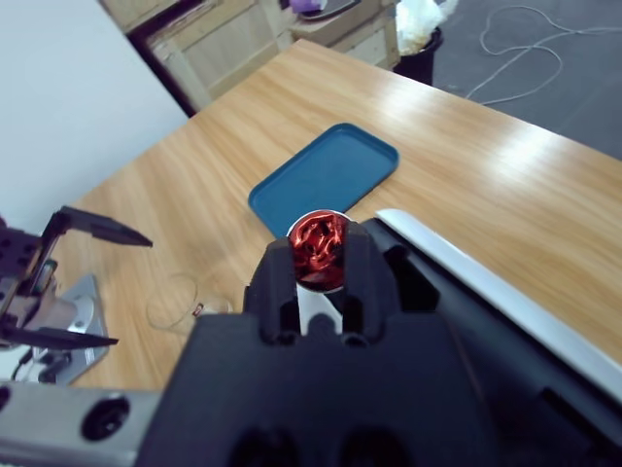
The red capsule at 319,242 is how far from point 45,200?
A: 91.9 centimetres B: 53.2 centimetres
A
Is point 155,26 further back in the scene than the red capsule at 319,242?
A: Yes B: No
A
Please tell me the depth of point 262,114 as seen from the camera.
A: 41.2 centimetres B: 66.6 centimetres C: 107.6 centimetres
B
